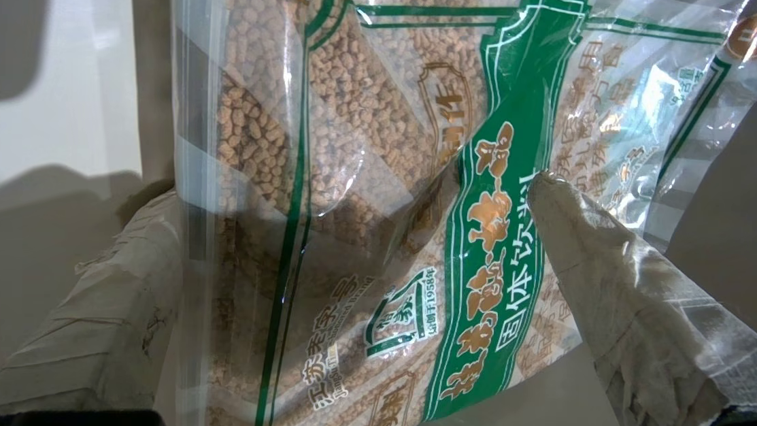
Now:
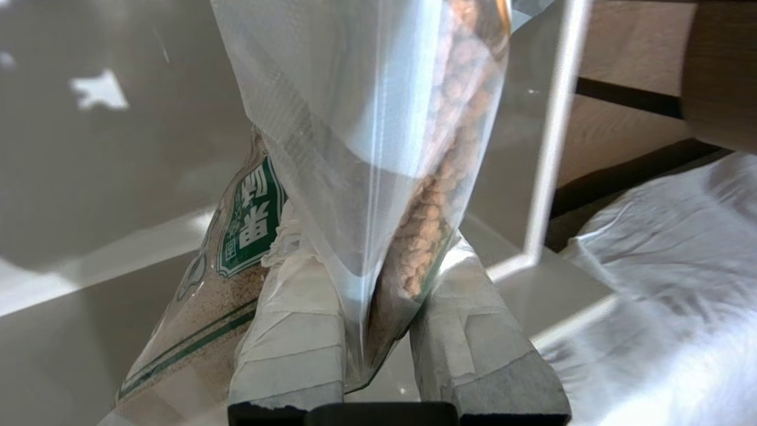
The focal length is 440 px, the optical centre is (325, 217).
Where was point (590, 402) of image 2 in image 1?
out of view
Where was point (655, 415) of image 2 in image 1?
out of view
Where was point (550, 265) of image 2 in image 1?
out of view
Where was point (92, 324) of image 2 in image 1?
out of view
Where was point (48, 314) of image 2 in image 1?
out of view
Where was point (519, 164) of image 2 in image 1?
out of view
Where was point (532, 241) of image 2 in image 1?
out of view
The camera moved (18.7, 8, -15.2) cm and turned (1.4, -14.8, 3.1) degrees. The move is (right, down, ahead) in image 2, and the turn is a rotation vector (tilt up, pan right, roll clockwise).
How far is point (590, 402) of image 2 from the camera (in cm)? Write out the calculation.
Same point in image 1: out of view, so can't triangulate
Depth ≈ 63.9 cm
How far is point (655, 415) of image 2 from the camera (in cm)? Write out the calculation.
Same point in image 1: out of view, so can't triangulate
Depth ≈ 65.3 cm
